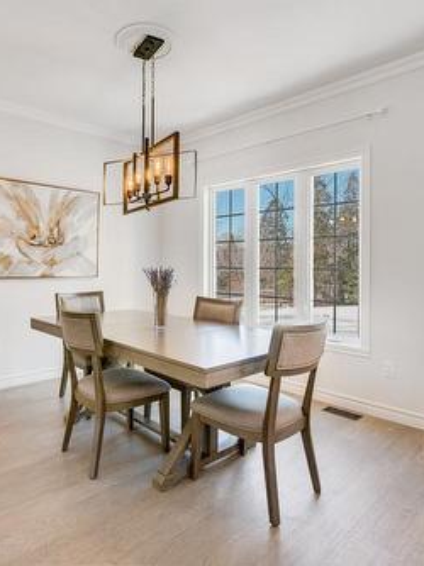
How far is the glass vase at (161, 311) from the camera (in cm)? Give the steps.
Endpoints: (161, 294), (159, 328)
Actual size ≈ 24.9 cm
Apparent size = sqrt((161 - 159)^2 + (328 - 294)^2) = 34 px
Focal length ≈ 400 px
Distance from the camera = focal length * actual size / apparent size = 400 * 24.9 / 34 = 292.9 cm
